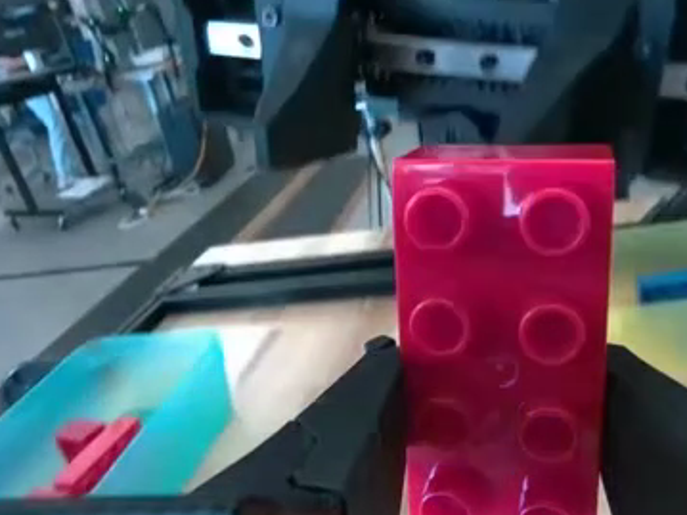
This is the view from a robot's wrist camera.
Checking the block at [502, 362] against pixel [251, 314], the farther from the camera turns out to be pixel [251, 314].
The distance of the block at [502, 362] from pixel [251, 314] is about 22.9 inches.
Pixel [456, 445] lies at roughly 3.8 inches from the camera.
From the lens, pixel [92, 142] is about 161.6 inches away.
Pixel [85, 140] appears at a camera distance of 161.8 inches.
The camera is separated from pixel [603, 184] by 3.1 inches.
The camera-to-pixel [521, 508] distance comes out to 3.8 inches.
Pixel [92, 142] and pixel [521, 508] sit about 171.6 inches from each other.
